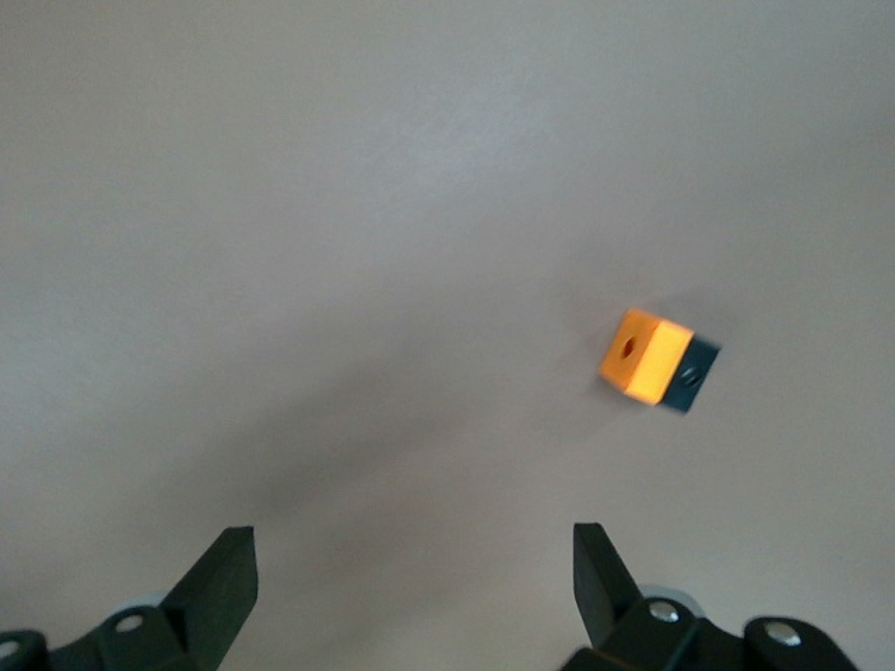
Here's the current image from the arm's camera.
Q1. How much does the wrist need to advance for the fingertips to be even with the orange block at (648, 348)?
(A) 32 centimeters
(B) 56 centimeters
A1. A

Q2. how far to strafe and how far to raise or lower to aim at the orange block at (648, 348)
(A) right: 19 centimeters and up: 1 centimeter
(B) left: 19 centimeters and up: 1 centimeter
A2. A

